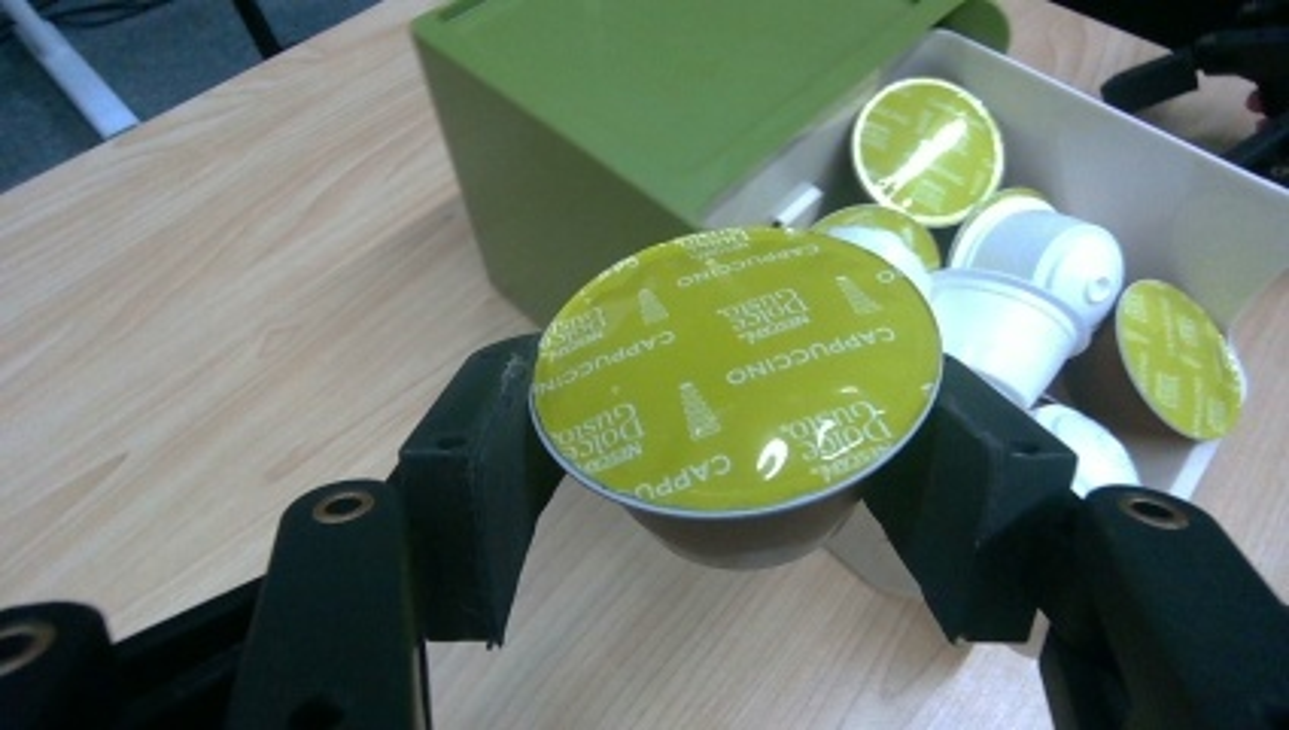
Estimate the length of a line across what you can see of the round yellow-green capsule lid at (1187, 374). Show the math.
Physical span ≈ 5.3 cm
Edges: (1128, 286), (1225, 430)
Span in the image = √((1225 - 1128)² + (430 - 286)²) = 174 px
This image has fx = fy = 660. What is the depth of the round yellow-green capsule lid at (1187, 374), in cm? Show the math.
Distance = focal length · physical span / span in the image = 660 · 5.3 / 174 = 20.1 cm
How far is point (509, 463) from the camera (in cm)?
8.3
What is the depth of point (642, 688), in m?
0.224
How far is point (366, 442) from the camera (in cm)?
27.2
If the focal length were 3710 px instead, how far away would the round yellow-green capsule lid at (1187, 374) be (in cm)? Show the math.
Distance = focal length · physical span / span in the image = 3710 · 5.3 / 174 = 113.0 cm
